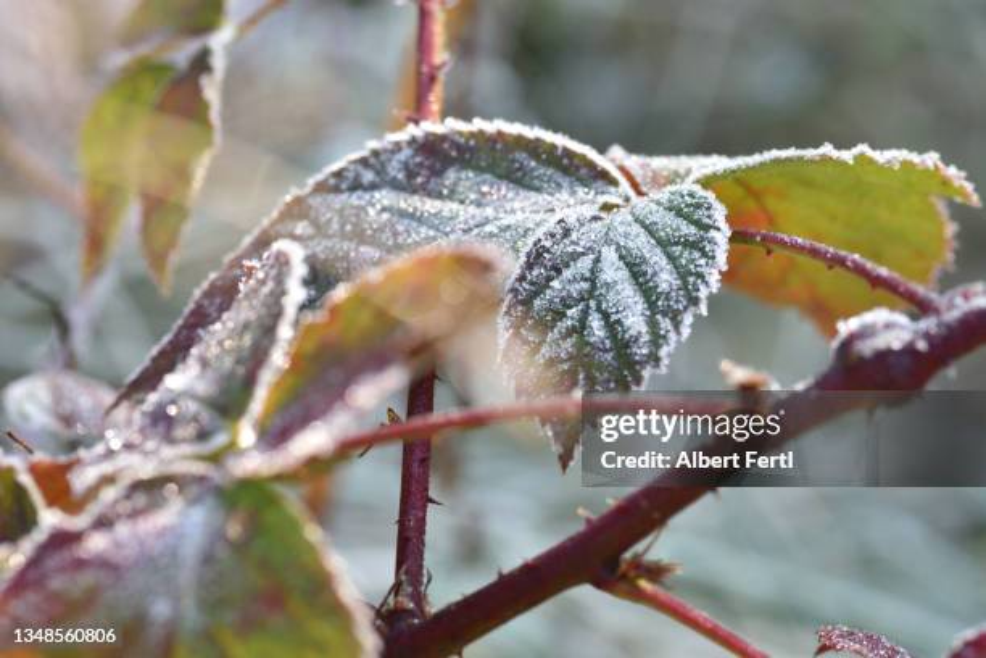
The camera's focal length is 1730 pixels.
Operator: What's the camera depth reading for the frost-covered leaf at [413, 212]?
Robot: 0.250 m.
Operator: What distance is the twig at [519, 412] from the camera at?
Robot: 0.187 m.
